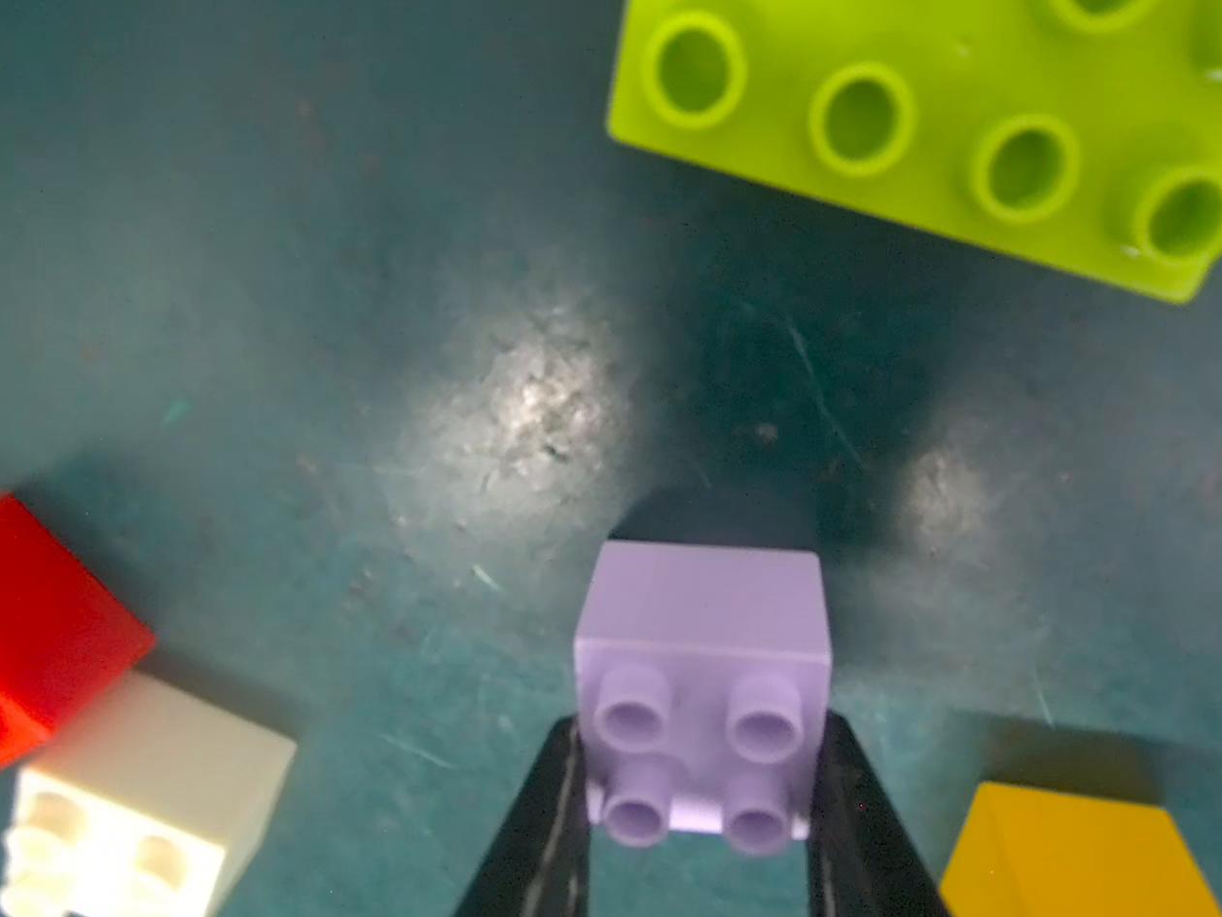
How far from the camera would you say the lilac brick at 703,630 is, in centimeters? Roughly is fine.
8 centimeters.

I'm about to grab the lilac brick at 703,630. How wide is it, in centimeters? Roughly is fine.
3 centimeters.

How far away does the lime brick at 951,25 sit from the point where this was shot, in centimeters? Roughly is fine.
6 centimeters.

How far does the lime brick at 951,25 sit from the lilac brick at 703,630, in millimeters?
68 millimeters.

